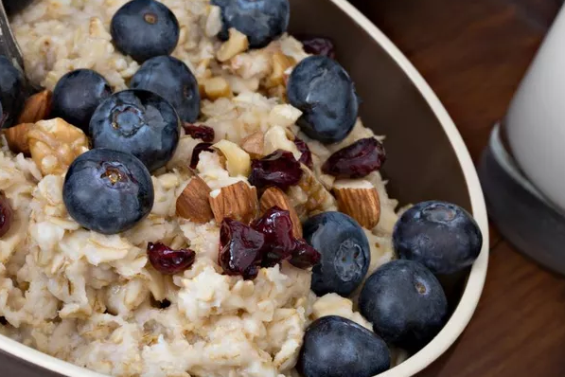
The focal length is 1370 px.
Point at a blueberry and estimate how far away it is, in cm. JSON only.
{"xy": [108, 190], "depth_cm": 24.6}
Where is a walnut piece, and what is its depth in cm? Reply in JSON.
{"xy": [55, 145], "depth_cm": 26.2}
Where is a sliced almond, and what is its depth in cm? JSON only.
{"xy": [359, 201], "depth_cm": 28.0}
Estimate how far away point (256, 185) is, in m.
0.268
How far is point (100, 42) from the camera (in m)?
0.288
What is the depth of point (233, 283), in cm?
24.8
